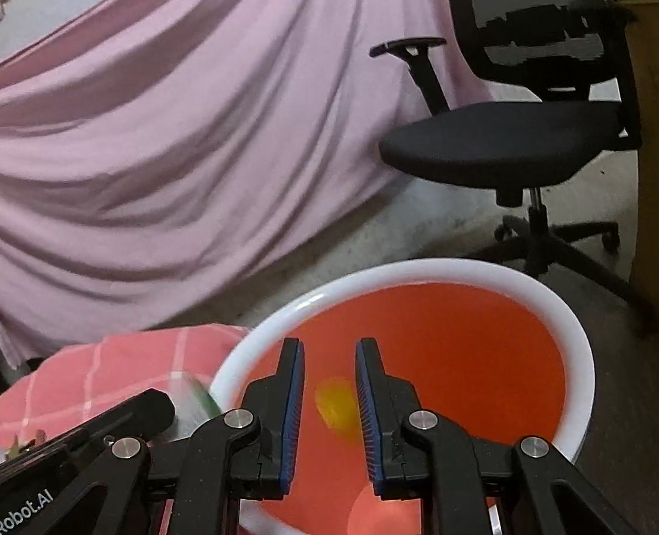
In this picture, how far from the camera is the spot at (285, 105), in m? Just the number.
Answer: 0.932
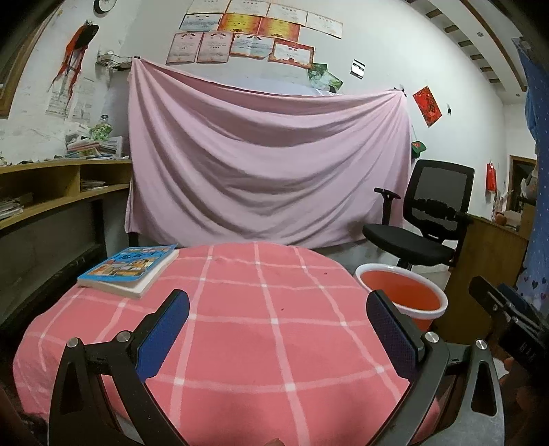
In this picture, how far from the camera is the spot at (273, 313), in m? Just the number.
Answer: 0.271
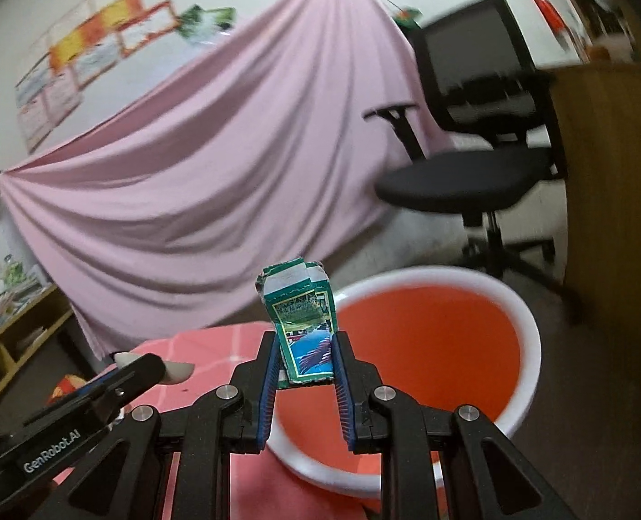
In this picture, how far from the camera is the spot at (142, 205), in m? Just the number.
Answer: 0.860
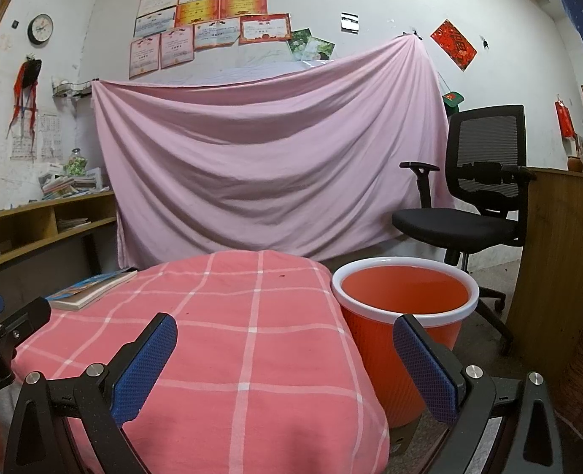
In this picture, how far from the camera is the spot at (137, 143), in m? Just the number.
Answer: 1.044
